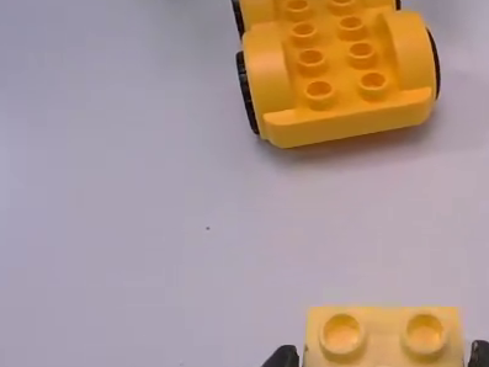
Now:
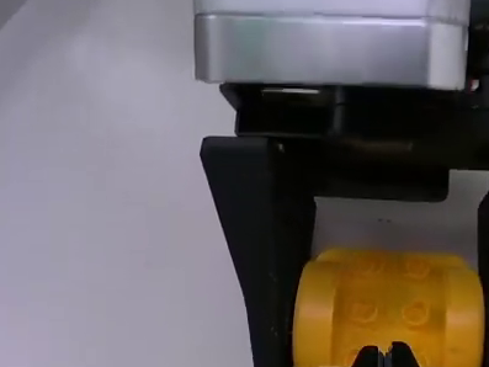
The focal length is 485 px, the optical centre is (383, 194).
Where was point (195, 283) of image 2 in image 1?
[126, 39]
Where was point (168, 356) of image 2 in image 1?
[109, 81]
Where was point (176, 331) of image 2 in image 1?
[114, 66]
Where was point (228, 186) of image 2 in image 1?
out of view
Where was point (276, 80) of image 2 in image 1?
moved
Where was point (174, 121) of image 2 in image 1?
out of view
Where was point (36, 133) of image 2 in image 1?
out of view
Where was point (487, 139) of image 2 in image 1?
out of view
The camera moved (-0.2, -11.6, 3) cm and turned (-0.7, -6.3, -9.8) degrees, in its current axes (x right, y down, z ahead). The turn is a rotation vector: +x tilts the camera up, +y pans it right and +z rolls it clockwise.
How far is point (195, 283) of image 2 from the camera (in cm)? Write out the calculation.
Same point in image 1: (126, 39)
Lens distortion: small
Without the rotation = (126, 39) rotated by (0.7, 6.3, 9.8) degrees = (218, 5)
Shift in y = 5 - 283 = -278 px
Pixels from centre = 5 - 194 = -189 px
Depth = (focal length * move down - pixels from centre * move ahead) / shift = (485 * (-11.6) - (-189) * 3) / (-278) = (-5626 - (-567)) / (-278) = -5059 / (-278) = 18.2 cm
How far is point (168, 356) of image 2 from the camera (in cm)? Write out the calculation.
Same point in image 1: (109, 81)
Lens distortion: small
Without the rotation = (109, 81) rotated by (0.7, 6.3, 9.8) degrees = (197, 42)
Shift in y = 42 - 356 = -314 px
Pixels from centre = 42 - 194 = -152 px
Depth = (focal length * move down - pixels from centre * move ahead) / shift = (485 * (-11.6) - (-152) * 3) / (-314) = (-5626 - (-456)) / (-314) = -5170 / (-314) = 16.5 cm
